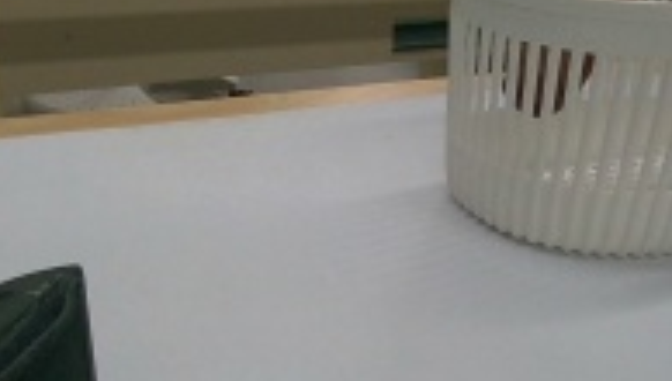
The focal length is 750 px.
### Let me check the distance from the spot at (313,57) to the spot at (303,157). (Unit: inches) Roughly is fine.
48 inches

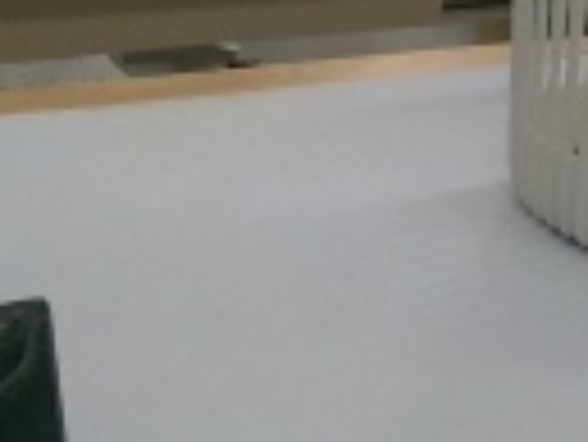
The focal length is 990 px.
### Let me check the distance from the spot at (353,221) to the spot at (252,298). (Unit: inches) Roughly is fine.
2 inches

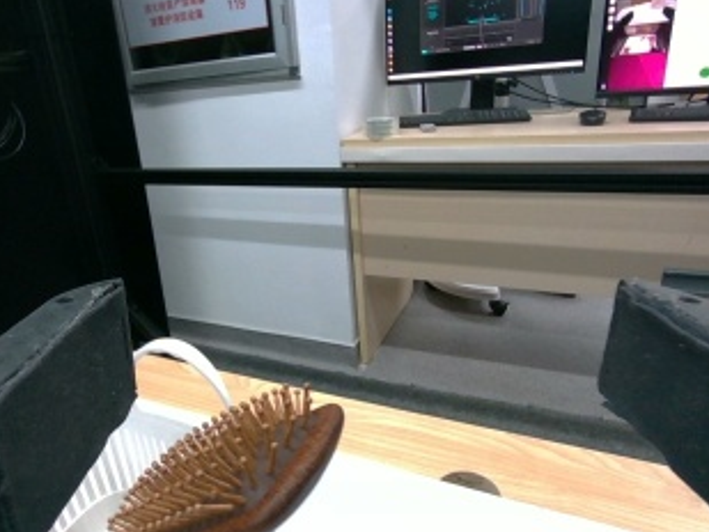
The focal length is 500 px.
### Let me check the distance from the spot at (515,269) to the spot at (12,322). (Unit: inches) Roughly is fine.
56 inches

